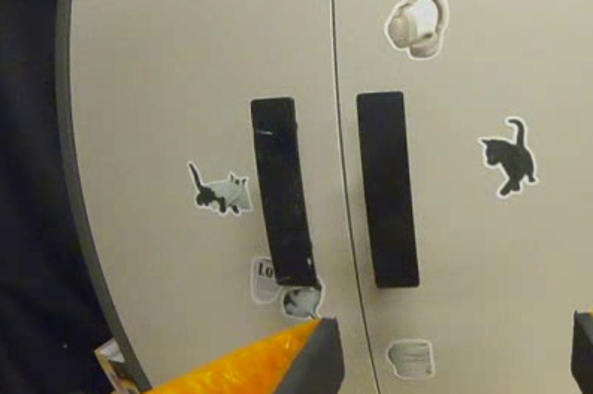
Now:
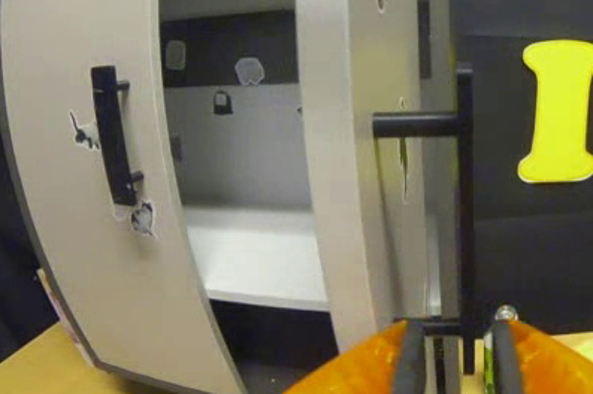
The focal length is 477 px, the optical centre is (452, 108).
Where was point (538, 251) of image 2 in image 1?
out of view
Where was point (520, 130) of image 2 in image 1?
out of view
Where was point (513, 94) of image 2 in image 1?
out of view
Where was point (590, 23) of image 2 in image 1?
out of view
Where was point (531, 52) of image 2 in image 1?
out of view
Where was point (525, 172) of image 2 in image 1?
out of view
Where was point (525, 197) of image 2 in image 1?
out of view
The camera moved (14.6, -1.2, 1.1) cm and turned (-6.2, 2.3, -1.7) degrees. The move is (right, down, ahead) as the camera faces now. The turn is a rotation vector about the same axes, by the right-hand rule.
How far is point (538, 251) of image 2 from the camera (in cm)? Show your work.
In image 1: out of view, so can't triangulate
Estimated depth ≈ 83.0 cm
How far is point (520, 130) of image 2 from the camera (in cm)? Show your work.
In image 1: out of view, so can't triangulate
Estimated depth ≈ 78.8 cm
